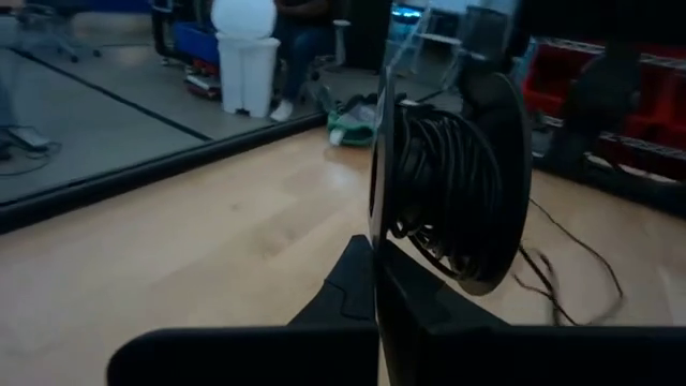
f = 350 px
Operator: Measured horizontally, which side edge of the photo is a longer distance from the round black spool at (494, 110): right or left?
A: right
B: left
Robot: B: left
Operator: Which side of the frame, right or left, holds the round black spool?
A: left
B: right
Robot: B: right
